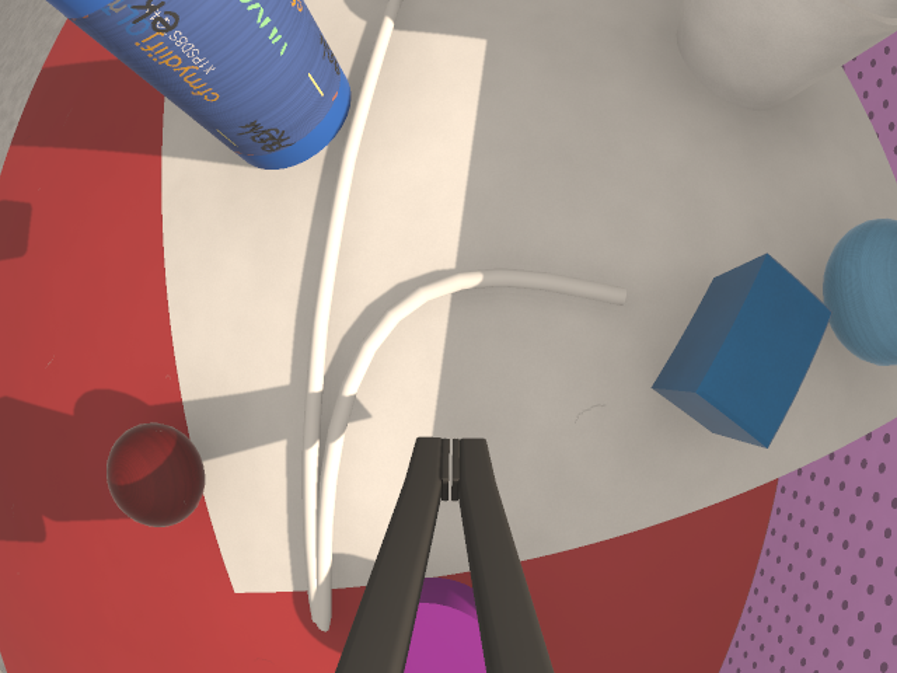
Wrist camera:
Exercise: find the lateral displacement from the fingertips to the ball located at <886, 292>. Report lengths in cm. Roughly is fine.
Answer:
14 centimetres to the right
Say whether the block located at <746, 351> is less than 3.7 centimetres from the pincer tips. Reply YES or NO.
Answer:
NO
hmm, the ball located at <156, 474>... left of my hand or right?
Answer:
Left
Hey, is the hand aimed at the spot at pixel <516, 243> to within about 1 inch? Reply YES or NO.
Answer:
NO
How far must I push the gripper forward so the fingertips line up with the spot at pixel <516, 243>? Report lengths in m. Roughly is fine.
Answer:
About 0.06 metres
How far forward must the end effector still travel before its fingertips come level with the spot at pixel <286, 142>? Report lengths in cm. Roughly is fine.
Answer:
About 8 centimetres
